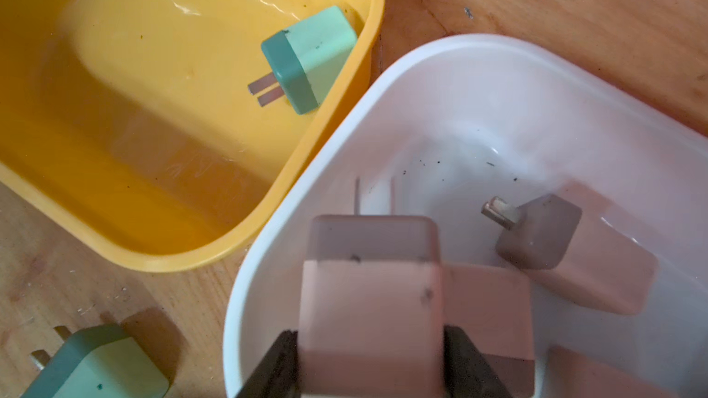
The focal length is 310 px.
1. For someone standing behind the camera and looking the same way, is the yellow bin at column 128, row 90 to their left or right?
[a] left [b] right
a
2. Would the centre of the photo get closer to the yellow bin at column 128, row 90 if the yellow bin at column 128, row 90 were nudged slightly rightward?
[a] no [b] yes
b
